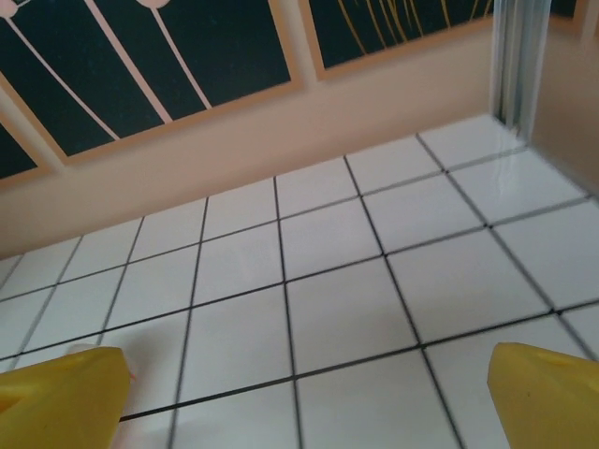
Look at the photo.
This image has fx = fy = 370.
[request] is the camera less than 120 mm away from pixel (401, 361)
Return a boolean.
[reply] False
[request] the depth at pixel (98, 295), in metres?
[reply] 0.429 m
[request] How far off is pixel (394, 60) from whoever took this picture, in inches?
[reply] 17.8 in
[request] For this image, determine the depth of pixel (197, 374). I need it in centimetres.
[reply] 31.3 cm
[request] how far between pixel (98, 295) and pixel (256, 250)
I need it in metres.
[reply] 0.196 m
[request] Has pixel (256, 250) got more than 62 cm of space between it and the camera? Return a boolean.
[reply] False
